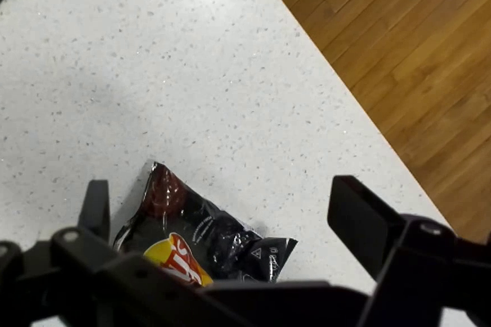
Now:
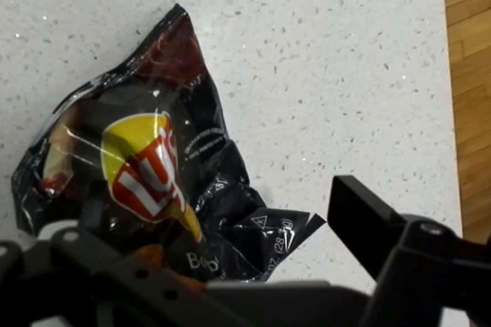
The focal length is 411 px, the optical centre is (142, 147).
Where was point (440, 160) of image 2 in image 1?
[378, 153]
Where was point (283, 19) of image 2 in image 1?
[224, 131]
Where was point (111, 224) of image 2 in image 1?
hidden
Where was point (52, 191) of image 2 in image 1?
hidden
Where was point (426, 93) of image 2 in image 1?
[346, 122]
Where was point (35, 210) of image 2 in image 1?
hidden
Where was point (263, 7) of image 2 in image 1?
[208, 131]
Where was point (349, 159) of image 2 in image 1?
[309, 182]
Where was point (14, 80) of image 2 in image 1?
hidden
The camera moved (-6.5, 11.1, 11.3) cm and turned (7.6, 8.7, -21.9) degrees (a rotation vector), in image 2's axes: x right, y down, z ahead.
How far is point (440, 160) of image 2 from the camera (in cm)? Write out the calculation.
In image 1: (378, 153)
Lens distortion: small
With the camera's turn undone = (378, 153) rotated by (-7.6, -8.7, 21.9) degrees = (279, 277)
Disparity in x = 279 - 440 = -161 px
Pixels from centre = 279 - 142 = 137 px
Depth = (focal length * move right - pixels from centre * move ahead) / disparity = (411 * (-6.5) - 137 * 11.3) / (-161) = (-2671.5 - 1548.1) / (-161) = -4219.6 / (-161) = 26.2 cm
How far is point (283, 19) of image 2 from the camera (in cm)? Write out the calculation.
In image 1: (224, 131)
Lens distortion: small
With the camera's turn undone = (224, 131) rotated by (-7.6, -8.7, 21.9) degrees = (152, 204)
Disparity in y = 204 - 19 = 185 px
Pixels from centre = 204 - 147 = 57 px
Depth = (focal length * move down - pixels from centre * move ahead) / disparity = (411 * 11.1 - 57 * 11.3) / 185 = (4562.1 - 644.1) / 185 = 3918 / 185 = 21.2 cm
